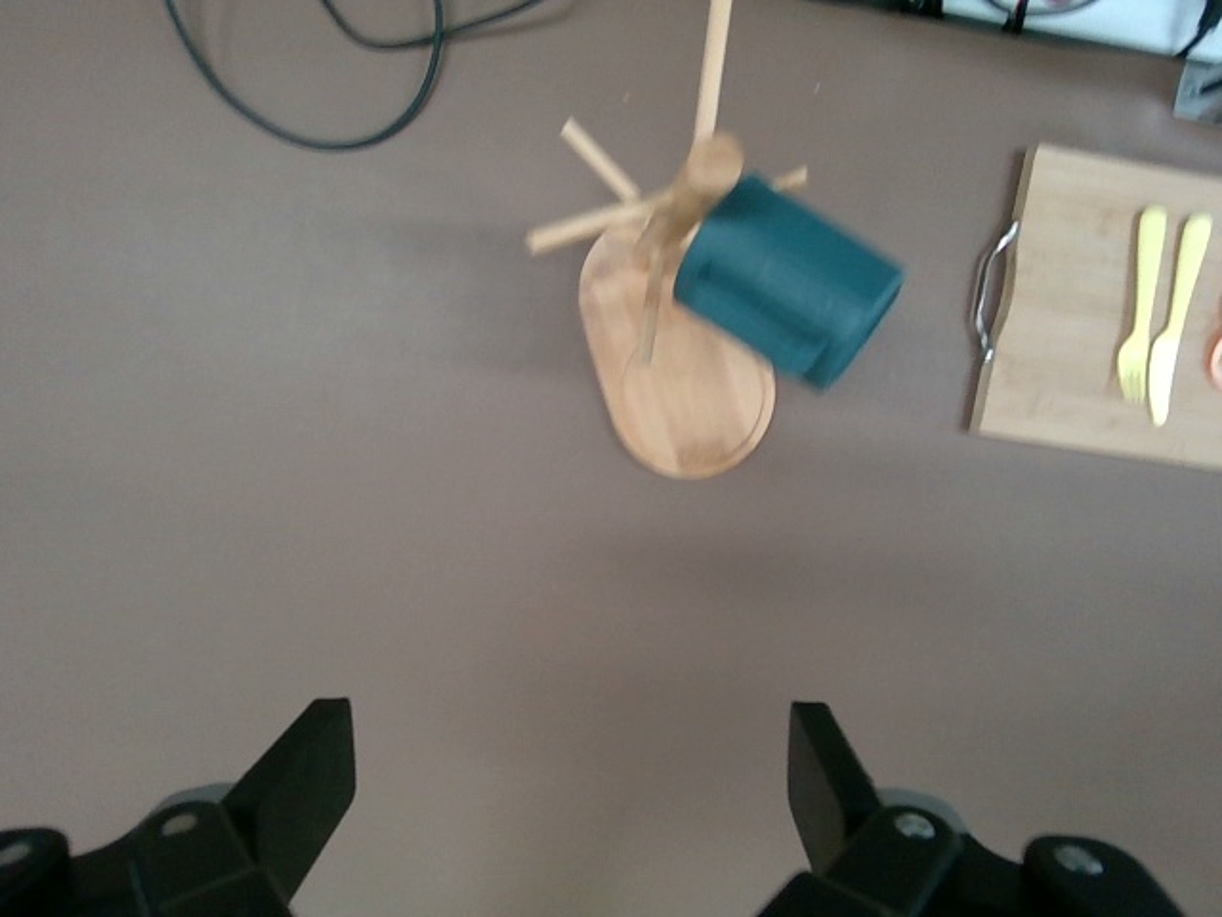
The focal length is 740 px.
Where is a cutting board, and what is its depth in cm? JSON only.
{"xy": [1051, 390], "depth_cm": 63.0}
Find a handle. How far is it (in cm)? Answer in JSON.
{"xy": [1012, 234], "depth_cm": 61.3}
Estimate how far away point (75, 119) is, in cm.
56.1
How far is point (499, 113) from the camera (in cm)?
58.3
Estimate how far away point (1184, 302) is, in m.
0.624
